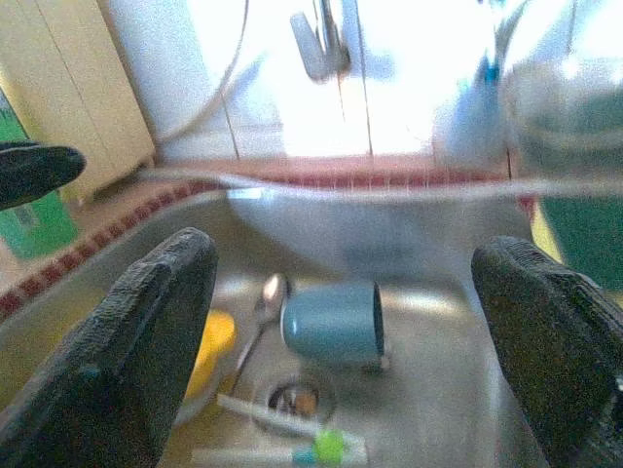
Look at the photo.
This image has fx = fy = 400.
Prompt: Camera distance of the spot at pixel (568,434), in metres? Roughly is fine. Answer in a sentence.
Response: The spot at pixel (568,434) appears at a camera distance of 0.07 m.

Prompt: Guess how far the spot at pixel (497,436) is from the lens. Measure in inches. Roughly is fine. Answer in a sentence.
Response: The z-distance from the camera to the spot at pixel (497,436) is 12 in.

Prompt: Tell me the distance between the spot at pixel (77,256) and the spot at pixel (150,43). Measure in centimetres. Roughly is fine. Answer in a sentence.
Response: The spot at pixel (77,256) and the spot at pixel (150,43) sit about 29 cm from each other.

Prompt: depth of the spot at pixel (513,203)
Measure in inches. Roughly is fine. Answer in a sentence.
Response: The spot at pixel (513,203) has a depth from the camera of 13 in.

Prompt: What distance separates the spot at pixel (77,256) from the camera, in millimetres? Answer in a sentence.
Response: In this image, the depth of the spot at pixel (77,256) is roughly 381 mm.

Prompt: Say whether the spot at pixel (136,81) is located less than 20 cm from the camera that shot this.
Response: No

